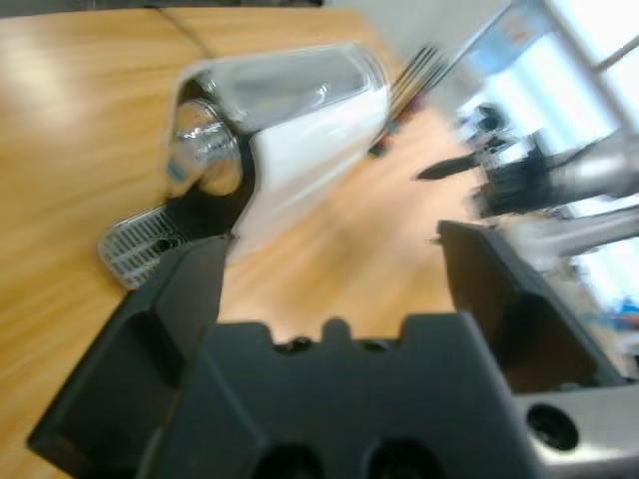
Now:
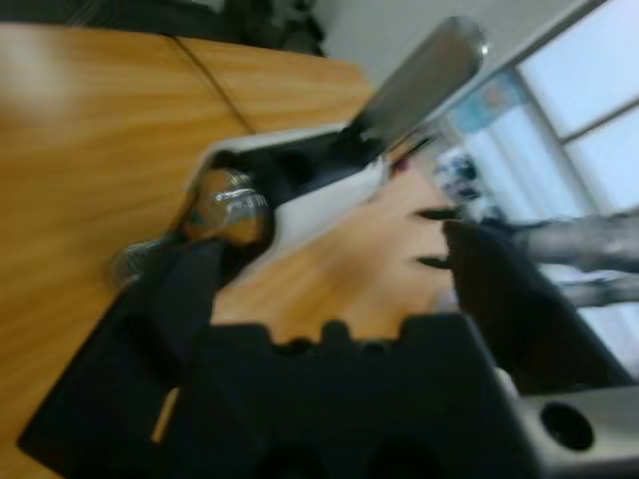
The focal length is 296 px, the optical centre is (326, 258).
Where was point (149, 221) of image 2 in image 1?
[136, 196]
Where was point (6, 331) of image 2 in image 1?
out of view
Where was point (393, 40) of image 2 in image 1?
out of view
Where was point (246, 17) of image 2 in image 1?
out of view
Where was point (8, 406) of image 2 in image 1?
[9, 399]
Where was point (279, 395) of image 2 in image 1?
on the gripper
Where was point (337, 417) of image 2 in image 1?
on the gripper
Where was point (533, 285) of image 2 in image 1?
on the gripper
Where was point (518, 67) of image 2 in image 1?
out of view
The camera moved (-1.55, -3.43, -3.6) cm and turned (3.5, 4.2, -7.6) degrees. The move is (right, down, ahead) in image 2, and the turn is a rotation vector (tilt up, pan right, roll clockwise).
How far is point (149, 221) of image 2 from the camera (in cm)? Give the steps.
Match in image 1: (136, 196)
Lens distortion: small
With the camera's turn undone = (136, 196) rotated by (-3.5, -4.2, 7.6) degrees = (116, 185)
Disparity in y = 185 − 221 = -36 px
Pixels from centre = 185 − 258 = -73 px
Depth = (focal length × move down − pixels from centre × move ahead) / disparity = (296 × (-3.43) − (-73) × (-3.6)) / (-36) = (-1015.28 − 262.8) / (-36) = -1278.08 / (-36) = 35.5 cm
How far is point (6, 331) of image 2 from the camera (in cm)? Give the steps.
Match in image 1: out of view, so can't triangulate
Depth ≈ 25.0 cm
